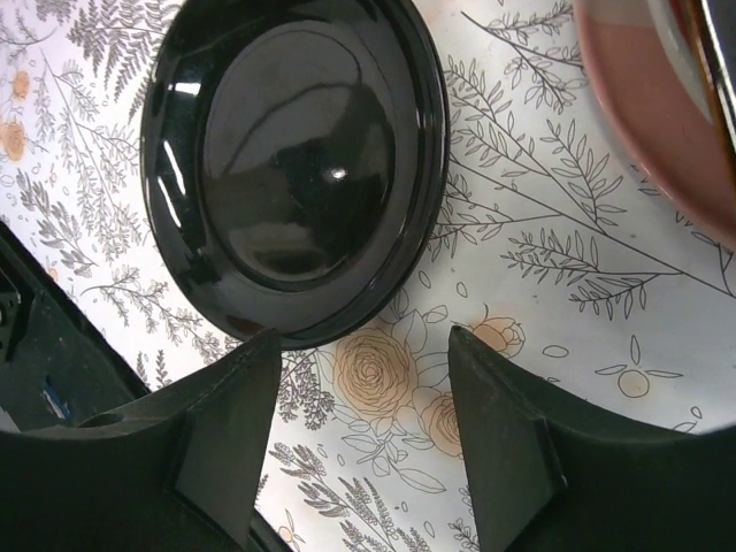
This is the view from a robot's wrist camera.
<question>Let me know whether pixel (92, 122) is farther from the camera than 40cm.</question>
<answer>No.</answer>
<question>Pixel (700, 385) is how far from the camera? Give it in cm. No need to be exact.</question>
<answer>Approx. 14cm.</answer>
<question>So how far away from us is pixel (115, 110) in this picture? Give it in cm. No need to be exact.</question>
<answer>Approx. 26cm.</answer>
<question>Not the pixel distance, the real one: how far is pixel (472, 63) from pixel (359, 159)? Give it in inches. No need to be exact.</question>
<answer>Approx. 2in.</answer>
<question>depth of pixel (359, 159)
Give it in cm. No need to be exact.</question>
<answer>Approx. 16cm.</answer>
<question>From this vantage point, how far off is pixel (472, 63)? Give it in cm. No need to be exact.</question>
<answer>Approx. 16cm.</answer>
